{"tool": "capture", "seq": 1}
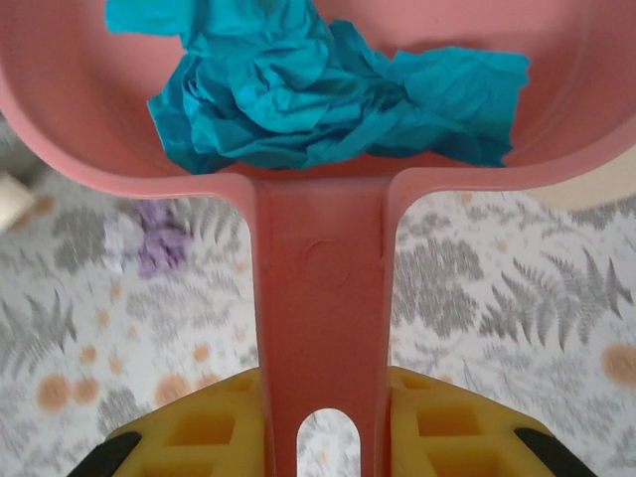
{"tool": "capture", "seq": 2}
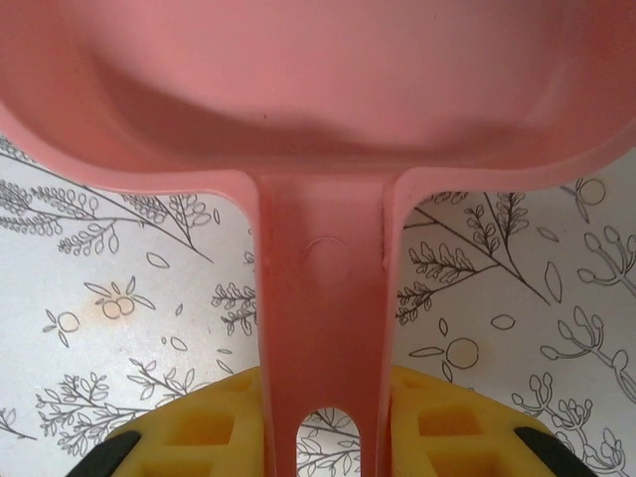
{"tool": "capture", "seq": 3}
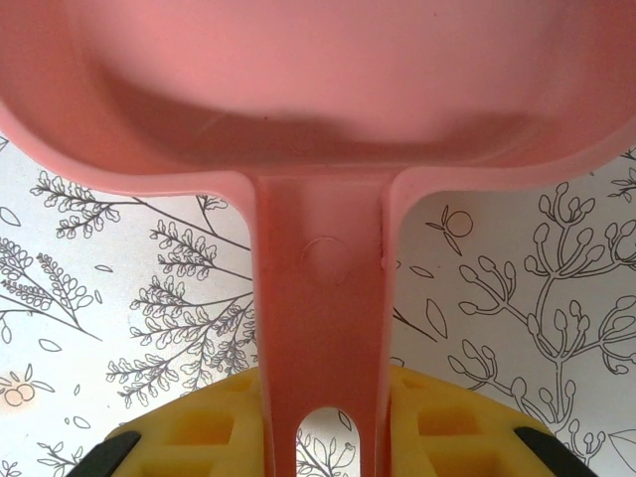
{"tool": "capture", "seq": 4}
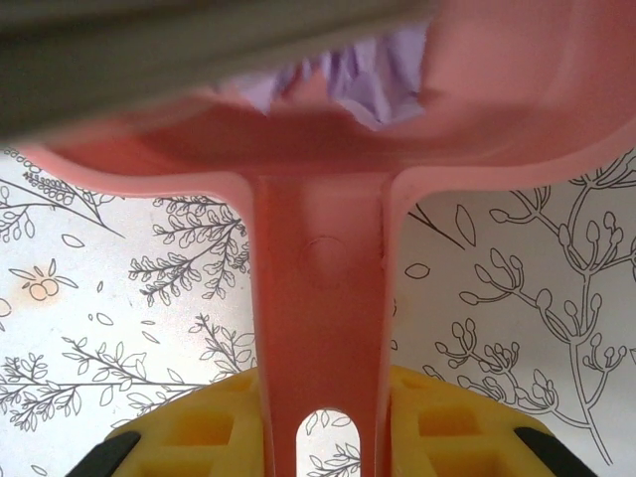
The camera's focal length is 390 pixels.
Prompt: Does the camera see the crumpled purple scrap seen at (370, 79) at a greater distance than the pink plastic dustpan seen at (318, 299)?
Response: Yep

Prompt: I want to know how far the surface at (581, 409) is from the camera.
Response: 10.7cm

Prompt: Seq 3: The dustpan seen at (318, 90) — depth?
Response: 9.7cm

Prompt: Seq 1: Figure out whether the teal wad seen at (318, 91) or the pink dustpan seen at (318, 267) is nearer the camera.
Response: The pink dustpan

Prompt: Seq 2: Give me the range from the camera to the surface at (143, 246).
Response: 10.3cm

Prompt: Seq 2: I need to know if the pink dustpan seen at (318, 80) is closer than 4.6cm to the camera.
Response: Nope

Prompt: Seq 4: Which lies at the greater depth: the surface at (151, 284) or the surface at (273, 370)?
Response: The surface at (151, 284)

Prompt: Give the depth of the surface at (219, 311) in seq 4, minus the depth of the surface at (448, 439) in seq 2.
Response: 4.4cm

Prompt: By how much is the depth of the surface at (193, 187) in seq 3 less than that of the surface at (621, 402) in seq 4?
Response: 3.9cm

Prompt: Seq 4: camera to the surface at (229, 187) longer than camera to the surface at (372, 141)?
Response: Nope

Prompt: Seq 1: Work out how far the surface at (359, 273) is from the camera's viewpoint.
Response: 7.1cm

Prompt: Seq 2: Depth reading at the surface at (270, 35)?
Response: 9.7cm

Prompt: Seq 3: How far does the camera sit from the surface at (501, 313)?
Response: 10.2cm

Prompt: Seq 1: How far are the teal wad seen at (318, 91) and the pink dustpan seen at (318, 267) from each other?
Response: 5.3cm

